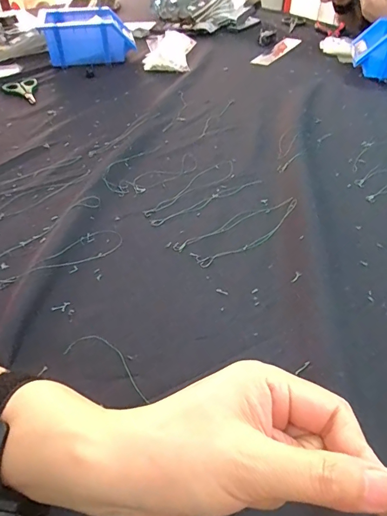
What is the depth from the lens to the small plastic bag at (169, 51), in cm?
83.6
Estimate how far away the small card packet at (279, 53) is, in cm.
87.5
